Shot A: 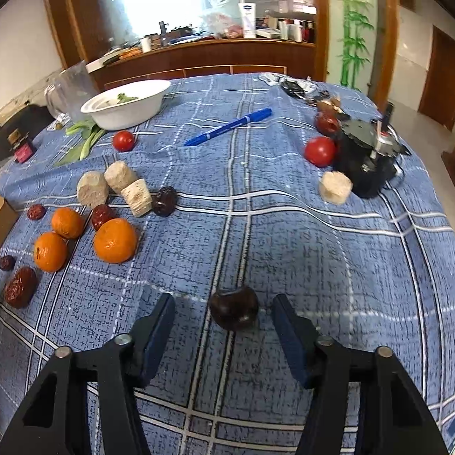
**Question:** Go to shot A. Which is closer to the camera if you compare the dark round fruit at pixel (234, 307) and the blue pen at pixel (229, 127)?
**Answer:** The dark round fruit.

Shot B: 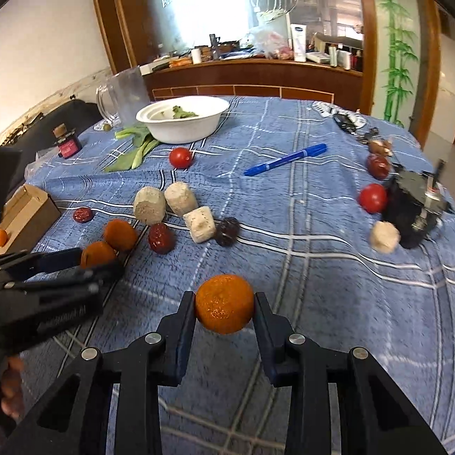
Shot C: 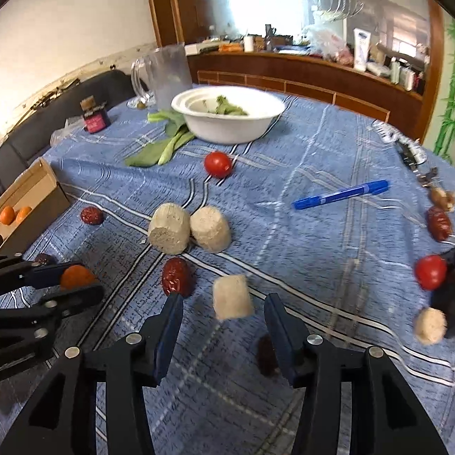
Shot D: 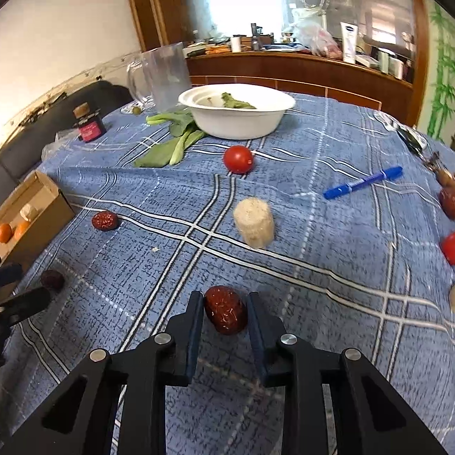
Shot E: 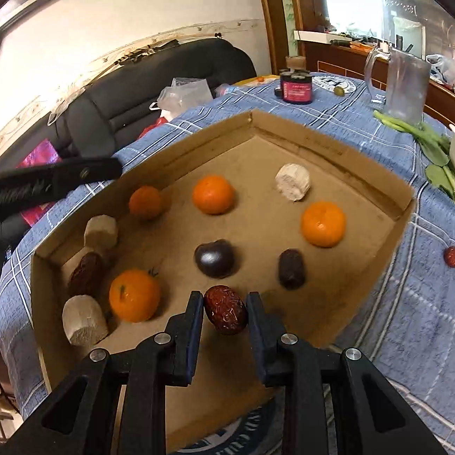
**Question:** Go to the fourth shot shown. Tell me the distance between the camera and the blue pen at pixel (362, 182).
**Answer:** Around 177 mm.

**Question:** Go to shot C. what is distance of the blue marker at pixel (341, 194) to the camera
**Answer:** Around 189 mm.

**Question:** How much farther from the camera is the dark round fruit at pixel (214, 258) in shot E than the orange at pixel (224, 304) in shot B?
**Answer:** 31 mm.

